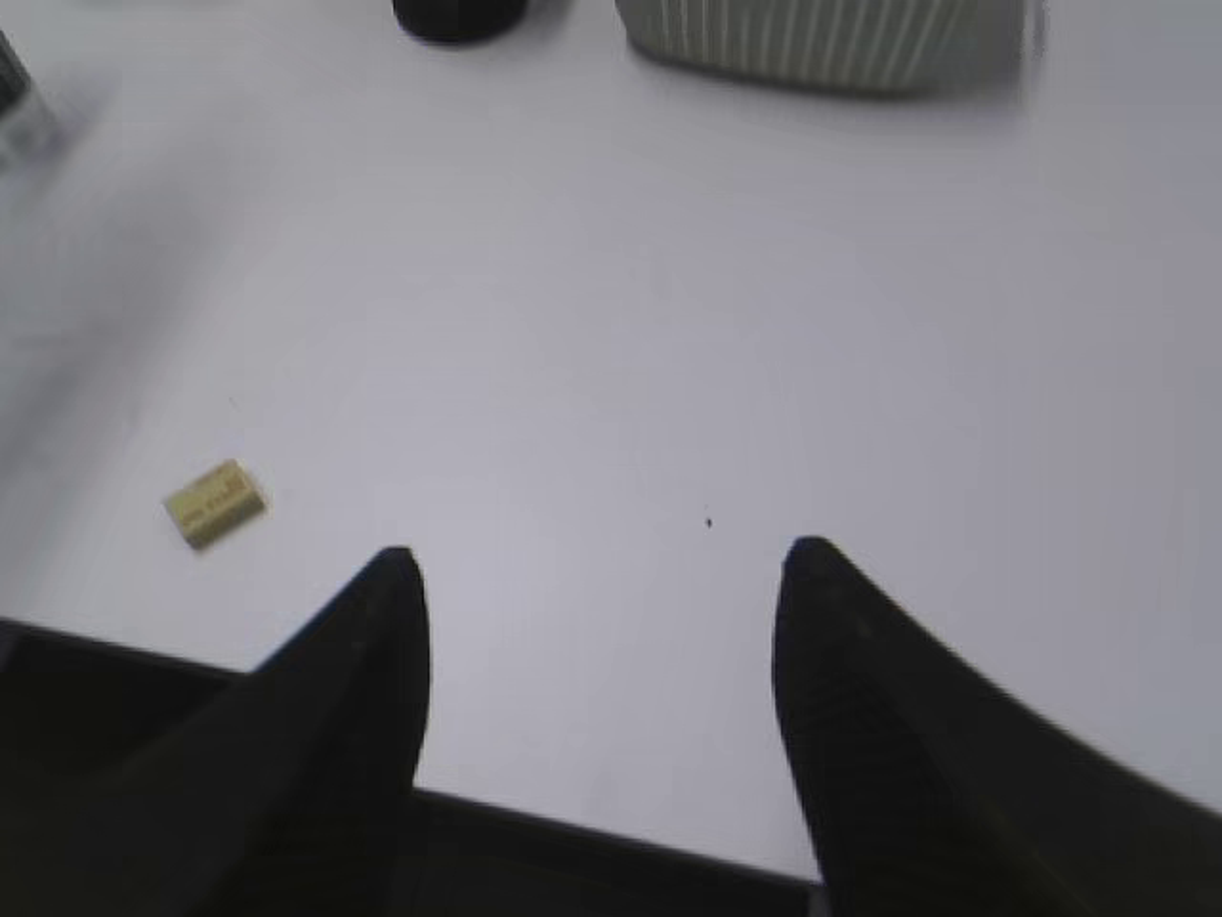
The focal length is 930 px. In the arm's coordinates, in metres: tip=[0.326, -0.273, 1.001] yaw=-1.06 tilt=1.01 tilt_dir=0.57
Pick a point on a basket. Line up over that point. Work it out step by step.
Basket: at (820, 39)
Spot straight below the gripper: (657, 872)
Error right in the image ~ 0.093 m
Error up in the image ~ 0.343 m
Image right, in the arm's axes = (cos(yaw), sin(yaw)) = (cos(-1.06), sin(-1.06)) = (0.489, -0.872)
Image up, in the arm's axes = (-sin(yaw), cos(yaw)) = (0.872, 0.489)
Move = error right * image right + error up * image up = 0.093 * (0.489, -0.872) + 0.343 * (0.872, 0.489) = (0.345, 0.087) m
Target = tip + move = (0.326, -0.273) + (0.345, 0.087) = (0.671, -0.186) m
Length of the move = sqrt(0.345**2 + 0.087**2) = 0.356 m
Lined up to begin with (within 0.02 m)? 0.356 >= 0.02, so no
